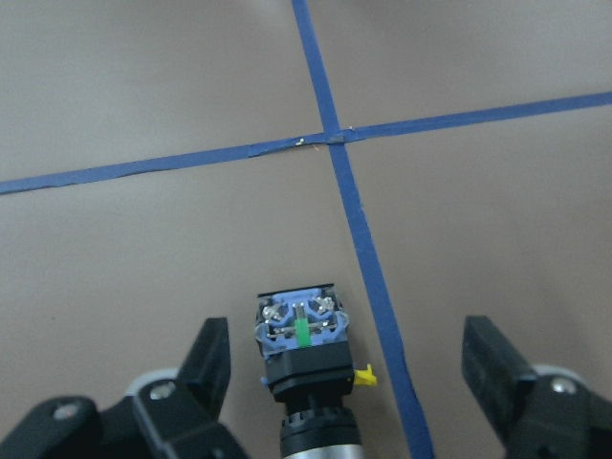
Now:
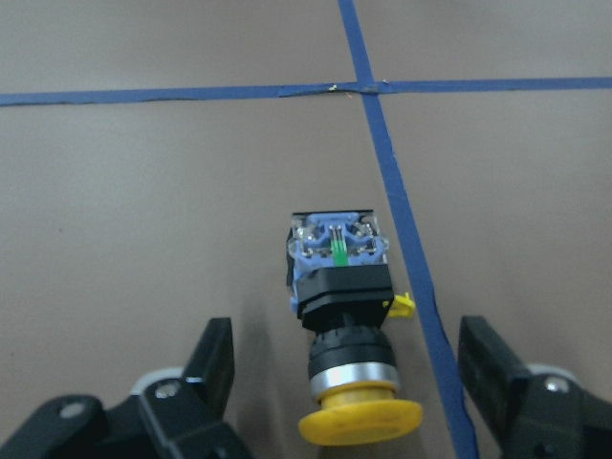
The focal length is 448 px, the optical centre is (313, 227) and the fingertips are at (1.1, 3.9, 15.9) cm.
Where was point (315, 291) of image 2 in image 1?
[281, 374]
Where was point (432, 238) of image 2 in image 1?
[401, 293]
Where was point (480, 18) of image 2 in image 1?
[445, 46]
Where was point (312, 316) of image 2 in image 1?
[280, 396]
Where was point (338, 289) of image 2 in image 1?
[301, 371]
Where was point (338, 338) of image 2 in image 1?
[302, 422]
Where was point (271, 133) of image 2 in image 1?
[242, 197]
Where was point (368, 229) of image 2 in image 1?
[330, 302]
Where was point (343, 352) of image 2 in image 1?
[307, 437]
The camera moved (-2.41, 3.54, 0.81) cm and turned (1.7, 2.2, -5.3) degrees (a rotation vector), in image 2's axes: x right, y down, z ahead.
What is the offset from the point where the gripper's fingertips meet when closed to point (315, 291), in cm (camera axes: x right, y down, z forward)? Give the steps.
In image 1: (281, 374)
Lens distortion: small
Corrected for the turn = (281, 374) rotated by (-1.7, -2.2, 5.3) degrees = (249, 385)
Shift in y = 385 - 291 = 94 px
Pixels from centre = 385 - 227 = 158 px
Depth = (focal length · move down - pixels from centre · move ahead) / shift = (448 · 3.54 - 158 · 0.81) / 94 = (1585.92 - 127.98) / 94 = 1457.94 / 94 = 15.5 cm
Right of the camera = (x - centre x) · depth / focal length = (315 - 313) · 15.5 / 448 = 0.1 cm
Down from the camera = (y - centre y) · depth / focal length = (291 - 227) · 15.5 / 448 = 2.2 cm
Offset = (right, down, depth) - fingertips = (0.1, 2.2, 15.5) - (1.1, 3.9, 15.9) = (-1.0, -1.7, -0.4) cm
Between the fingers? maybe
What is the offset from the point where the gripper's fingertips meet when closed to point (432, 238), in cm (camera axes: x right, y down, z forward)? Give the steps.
In image 1: (401, 293)
Lens distortion: small
Corrected for the turn = (401, 293) rotated by (-1.7, -2.2, 5.3) degrees = (377, 313)
Shift in y = 313 - 238 = 75 px
Pixels from centre = 313 - 227 = 86 px
Depth = (focal length · move down - pixels from centre · move ahead) / shift = (448 · 3.54 - 86 · 0.81) / 75 = (1585.92 - 69.66) / 75 = 1516.26 / 75 = 20.2 cm
Right of the camera = (x - centre x) · depth / focal length = (432 - 313) · 20.2 / 448 = 5.4 cm
Down from the camera = (y - centre y) · depth / focal length = (238 - 227) · 20.2 / 448 = 0.5 cm
Offset = (right, down, depth) - fingertips = (5.4, 0.5, 20.2) - (1.1, 3.9, 15.9) = (4.3, -3.4, 4.3) cm
Between the fingers? no
